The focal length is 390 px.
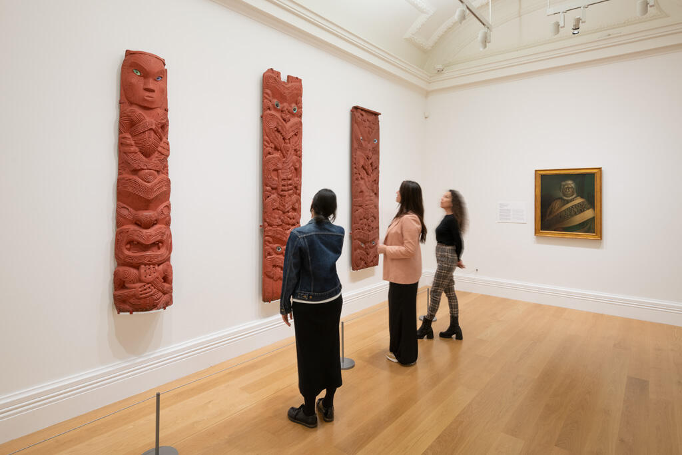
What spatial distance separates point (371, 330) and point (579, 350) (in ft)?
8.20

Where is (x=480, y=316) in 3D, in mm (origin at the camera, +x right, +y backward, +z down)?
(2130, -5934, 1363)

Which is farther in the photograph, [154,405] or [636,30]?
[636,30]

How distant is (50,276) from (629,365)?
18.4 ft

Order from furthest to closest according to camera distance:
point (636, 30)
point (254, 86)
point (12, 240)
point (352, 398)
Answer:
point (636, 30)
point (254, 86)
point (352, 398)
point (12, 240)

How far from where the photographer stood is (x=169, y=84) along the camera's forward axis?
12.2ft

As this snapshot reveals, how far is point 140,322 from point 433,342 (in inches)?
129

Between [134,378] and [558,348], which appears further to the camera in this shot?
[558,348]

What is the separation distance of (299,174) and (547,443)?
3.60 m

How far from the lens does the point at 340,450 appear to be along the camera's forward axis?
8.87 ft

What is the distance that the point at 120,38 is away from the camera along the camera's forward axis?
3.36 meters

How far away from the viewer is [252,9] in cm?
436

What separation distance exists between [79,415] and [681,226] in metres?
7.64

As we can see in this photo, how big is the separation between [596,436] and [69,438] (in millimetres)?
3884

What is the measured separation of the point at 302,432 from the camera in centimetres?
294

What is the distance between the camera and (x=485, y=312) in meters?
6.18

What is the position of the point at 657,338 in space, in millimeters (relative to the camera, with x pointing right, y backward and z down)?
(4116, -5051, 1446)

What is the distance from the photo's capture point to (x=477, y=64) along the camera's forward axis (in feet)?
24.2

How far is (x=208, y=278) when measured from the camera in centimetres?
410

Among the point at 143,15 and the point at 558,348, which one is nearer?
the point at 143,15

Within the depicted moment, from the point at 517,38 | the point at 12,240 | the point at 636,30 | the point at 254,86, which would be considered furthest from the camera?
the point at 517,38

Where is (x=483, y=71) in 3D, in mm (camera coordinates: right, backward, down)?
(2640, -7215, -2893)

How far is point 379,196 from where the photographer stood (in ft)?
22.1
